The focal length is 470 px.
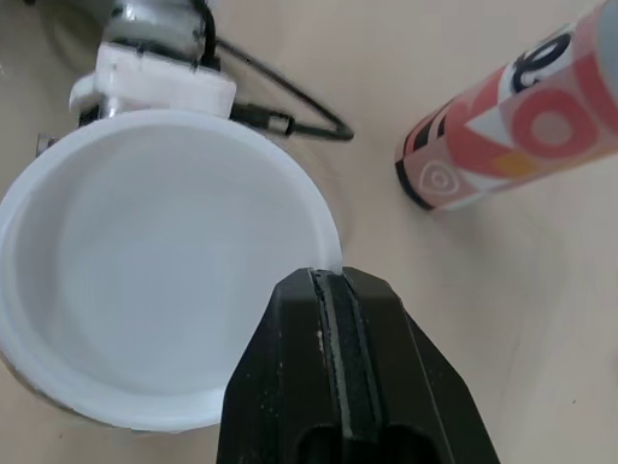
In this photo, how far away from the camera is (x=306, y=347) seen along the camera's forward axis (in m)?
0.06

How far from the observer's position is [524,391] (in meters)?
0.33

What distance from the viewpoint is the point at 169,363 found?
0.10 metres

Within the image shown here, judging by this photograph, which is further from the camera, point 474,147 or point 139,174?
point 474,147

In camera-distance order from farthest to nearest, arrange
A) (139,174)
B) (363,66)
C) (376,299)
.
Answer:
(363,66)
(139,174)
(376,299)

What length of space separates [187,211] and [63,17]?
0.21 meters

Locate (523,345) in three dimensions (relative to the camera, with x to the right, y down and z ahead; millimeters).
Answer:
(153, 81, 338)

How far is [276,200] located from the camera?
105 mm

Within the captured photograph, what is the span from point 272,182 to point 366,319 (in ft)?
0.15

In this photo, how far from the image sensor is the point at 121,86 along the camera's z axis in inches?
6.42

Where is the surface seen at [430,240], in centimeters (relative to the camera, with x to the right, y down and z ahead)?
(8.2, 0.6, 32.1)

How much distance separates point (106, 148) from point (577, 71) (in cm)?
19.5

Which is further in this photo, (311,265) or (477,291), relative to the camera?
(477,291)

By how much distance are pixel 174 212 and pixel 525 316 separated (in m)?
0.31

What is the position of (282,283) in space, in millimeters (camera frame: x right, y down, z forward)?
(-5, 9, 80)

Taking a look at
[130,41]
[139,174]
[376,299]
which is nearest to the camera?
[376,299]

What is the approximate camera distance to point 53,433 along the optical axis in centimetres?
20.9

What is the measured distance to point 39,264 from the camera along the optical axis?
0.09m

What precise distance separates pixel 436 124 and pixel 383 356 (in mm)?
249

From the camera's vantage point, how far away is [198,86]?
17.1 centimetres

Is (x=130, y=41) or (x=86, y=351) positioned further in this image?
(x=130, y=41)

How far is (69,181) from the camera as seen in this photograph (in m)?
0.09
